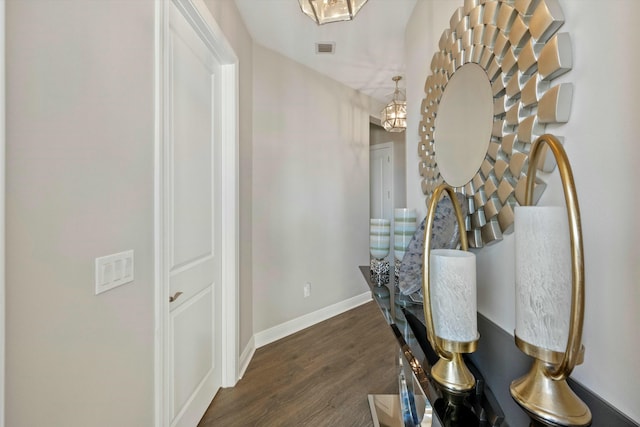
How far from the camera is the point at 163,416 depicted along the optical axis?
1.19 meters

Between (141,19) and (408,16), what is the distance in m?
1.86

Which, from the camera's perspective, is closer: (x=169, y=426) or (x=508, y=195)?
(x=508, y=195)

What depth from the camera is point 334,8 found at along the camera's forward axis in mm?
1410

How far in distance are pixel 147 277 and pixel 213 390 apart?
1187mm

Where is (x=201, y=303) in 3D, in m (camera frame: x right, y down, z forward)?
(-0.72, 0.55, 1.73)

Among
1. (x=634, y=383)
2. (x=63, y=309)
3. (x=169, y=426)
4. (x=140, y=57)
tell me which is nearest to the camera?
(x=634, y=383)

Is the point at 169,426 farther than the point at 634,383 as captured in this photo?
Yes

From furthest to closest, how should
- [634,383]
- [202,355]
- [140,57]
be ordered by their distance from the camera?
1. [202,355]
2. [140,57]
3. [634,383]

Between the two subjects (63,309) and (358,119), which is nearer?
(63,309)

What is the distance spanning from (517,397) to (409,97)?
191 cm

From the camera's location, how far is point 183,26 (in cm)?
148

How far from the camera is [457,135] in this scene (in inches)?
49.9

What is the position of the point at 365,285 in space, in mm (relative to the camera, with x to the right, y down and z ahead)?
(605, 957, 3764)

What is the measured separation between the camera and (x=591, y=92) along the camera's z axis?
0.63 m

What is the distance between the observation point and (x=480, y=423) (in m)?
0.57

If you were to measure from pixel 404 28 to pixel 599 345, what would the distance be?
2455mm

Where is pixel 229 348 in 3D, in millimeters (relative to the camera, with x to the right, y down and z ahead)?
(-638, 951, 1995)

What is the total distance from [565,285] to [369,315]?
9.87 ft

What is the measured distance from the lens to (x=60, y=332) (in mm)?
745

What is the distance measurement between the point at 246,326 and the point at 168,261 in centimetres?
128

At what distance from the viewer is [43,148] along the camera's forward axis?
0.70 m

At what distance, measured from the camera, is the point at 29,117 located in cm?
66
